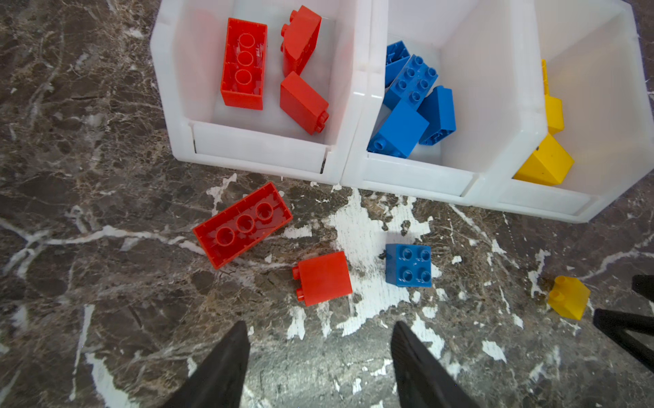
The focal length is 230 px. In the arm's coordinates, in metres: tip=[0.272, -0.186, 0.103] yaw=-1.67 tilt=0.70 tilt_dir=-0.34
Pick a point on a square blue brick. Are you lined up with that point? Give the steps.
Square blue brick: at (437, 108)
Going straight down, the gripper lands at: (293, 296)
Error right in the image ≈ 0.121 m
Error up in the image ≈ 0.150 m
Image right, in the arm's axes = (cos(yaw), sin(yaw)) = (cos(-1.67), sin(-1.67)) = (-0.099, -0.995)
Image up, in the arm's axes = (-sin(yaw), cos(yaw)) = (0.995, -0.099)
Move = error right × image right + error up × image up = 0.121 × (-0.099, -0.995) + 0.150 × (0.995, -0.099) = (0.137, -0.135) m
Goal = tip + move = (0.272, -0.186) + (0.137, -0.135) = (0.409, -0.321) m
Length of the move = √(0.137² + (-0.135)²) = 0.192 m
Lined up (within 0.02 m)? 0.192 ≥ 0.02, so no
